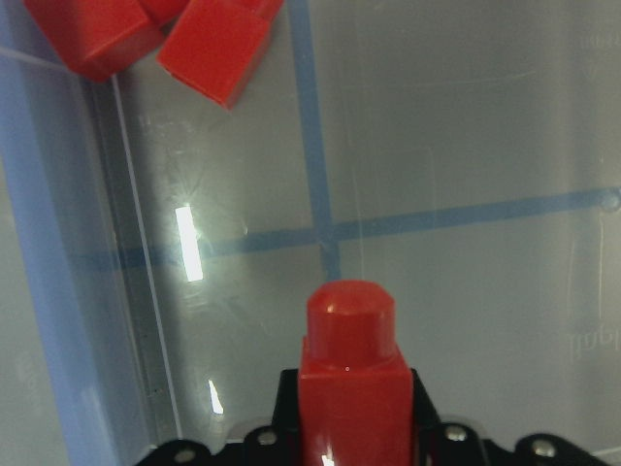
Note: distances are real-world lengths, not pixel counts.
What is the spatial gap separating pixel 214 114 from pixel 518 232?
0.170 metres

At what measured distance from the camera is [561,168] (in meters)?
0.240

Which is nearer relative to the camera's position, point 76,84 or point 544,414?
point 76,84

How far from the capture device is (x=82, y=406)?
0.633 ft

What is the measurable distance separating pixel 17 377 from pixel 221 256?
12.1 centimetres

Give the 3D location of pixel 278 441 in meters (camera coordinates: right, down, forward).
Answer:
(-0.009, 0.052, 0.111)

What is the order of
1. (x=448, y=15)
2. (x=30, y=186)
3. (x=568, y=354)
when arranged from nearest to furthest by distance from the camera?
1. (x=30, y=186)
2. (x=448, y=15)
3. (x=568, y=354)

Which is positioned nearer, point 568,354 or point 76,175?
point 76,175

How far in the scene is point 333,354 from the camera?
0.414ft

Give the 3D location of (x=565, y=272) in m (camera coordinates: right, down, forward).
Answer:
(0.140, 0.022, 0.250)

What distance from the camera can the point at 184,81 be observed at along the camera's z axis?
0.602ft

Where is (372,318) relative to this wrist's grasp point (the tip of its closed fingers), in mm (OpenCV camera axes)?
(4, -34, -35)

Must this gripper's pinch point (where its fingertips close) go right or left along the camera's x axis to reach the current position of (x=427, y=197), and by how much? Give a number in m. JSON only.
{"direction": "right", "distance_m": 0.047}

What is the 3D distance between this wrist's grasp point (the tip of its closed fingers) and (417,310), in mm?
95

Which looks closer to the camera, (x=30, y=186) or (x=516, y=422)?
(x=30, y=186)

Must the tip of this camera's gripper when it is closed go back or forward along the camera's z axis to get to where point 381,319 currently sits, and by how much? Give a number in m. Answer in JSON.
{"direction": "back", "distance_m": 0.033}

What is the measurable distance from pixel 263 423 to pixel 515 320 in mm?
181

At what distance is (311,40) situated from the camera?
0.704ft

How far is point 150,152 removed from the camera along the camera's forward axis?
21.4cm

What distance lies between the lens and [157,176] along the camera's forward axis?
0.217 metres

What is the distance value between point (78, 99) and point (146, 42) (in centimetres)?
4.0

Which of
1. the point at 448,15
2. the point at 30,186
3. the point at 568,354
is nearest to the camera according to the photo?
the point at 30,186

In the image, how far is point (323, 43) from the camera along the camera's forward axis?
0.215 m

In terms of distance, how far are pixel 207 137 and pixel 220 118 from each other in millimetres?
11

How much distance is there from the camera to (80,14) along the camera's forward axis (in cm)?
17.2

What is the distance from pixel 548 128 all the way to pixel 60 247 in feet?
0.799

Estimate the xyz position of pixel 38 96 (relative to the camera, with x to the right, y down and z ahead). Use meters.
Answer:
(-0.110, -0.054, 0.178)
